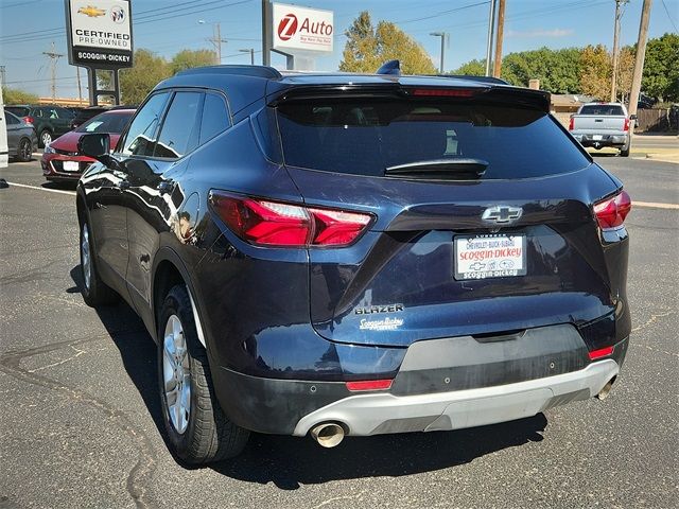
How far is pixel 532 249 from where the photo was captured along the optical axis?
2.71 metres

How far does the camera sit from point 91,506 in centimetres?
277

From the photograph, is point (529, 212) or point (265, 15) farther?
point (265, 15)

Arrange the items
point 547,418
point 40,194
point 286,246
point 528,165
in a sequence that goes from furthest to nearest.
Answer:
point 40,194 → point 547,418 → point 528,165 → point 286,246

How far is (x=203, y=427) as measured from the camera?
2.88m

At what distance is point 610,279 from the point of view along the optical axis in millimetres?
2941

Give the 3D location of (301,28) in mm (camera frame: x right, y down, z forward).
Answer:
(-1741, -10471, 30969)

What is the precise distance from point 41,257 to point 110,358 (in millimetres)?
3601

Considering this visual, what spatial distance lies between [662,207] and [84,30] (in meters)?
27.0

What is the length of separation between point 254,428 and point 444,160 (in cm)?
129

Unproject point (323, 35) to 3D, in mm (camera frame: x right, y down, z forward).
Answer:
(-803, -10700, 32719)

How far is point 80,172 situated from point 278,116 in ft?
37.4

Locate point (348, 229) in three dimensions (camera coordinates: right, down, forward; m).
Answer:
(0.03, -0.09, 2.46)

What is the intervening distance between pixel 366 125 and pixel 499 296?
878mm

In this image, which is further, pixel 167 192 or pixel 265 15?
pixel 265 15

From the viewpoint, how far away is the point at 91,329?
5.07 metres

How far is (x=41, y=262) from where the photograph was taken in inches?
285

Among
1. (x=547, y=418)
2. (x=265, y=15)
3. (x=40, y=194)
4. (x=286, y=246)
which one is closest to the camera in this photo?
(x=286, y=246)

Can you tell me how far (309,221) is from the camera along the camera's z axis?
2.45 m

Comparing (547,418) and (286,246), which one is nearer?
(286,246)

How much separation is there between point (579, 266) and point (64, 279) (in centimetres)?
526

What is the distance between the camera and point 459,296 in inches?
102

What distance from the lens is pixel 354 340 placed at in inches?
96.7
